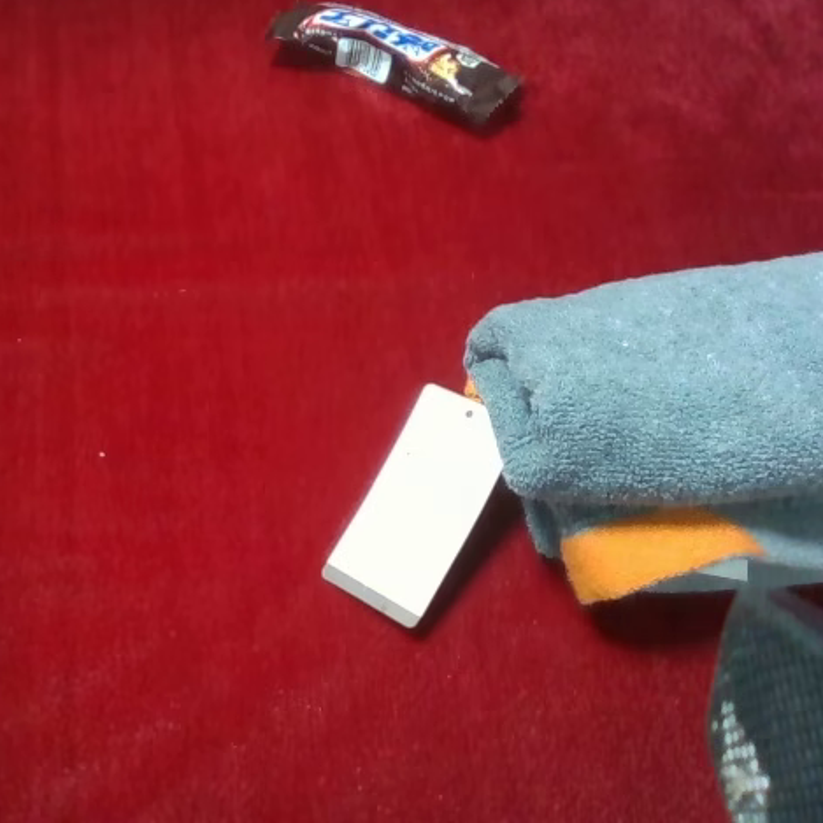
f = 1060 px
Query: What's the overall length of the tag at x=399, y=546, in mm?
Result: 80 mm
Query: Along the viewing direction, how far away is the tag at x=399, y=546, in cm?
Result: 37.0 cm
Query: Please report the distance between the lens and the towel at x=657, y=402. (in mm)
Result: 319 mm
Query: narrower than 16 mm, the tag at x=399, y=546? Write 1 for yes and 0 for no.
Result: 0
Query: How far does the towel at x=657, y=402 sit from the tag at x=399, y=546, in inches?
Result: 4.0 in
